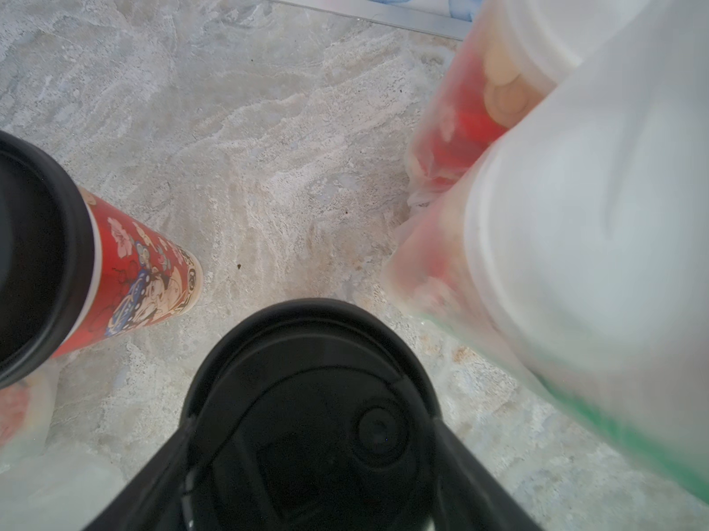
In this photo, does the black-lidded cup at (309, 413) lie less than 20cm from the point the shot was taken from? yes
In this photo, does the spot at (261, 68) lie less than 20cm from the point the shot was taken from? no
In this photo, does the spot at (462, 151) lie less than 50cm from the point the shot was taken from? yes
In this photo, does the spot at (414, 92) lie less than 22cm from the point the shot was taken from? no
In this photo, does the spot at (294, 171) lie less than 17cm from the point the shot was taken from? no
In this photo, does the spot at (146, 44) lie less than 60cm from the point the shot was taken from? yes
